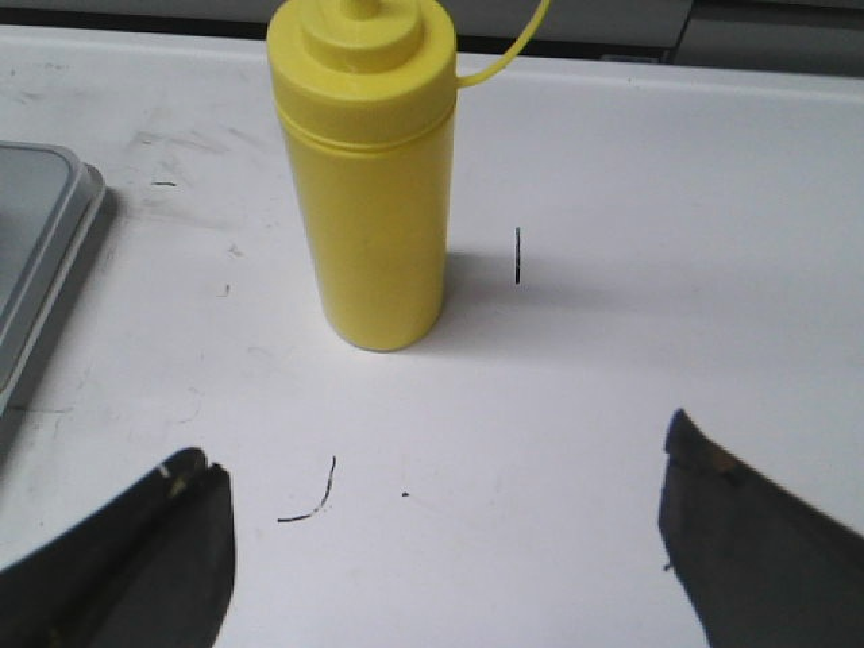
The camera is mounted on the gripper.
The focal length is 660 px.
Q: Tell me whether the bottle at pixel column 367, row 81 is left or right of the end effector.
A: left
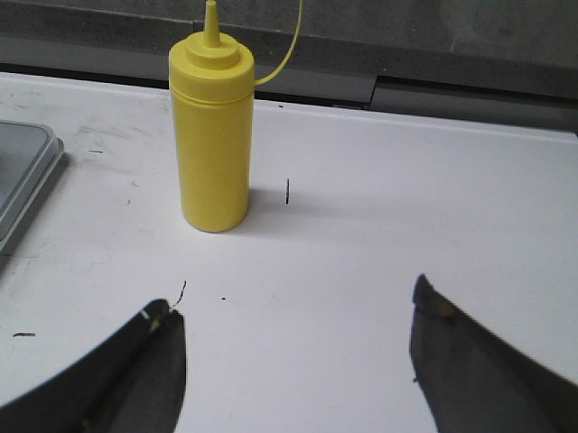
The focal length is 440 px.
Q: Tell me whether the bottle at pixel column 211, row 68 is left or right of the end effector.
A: left
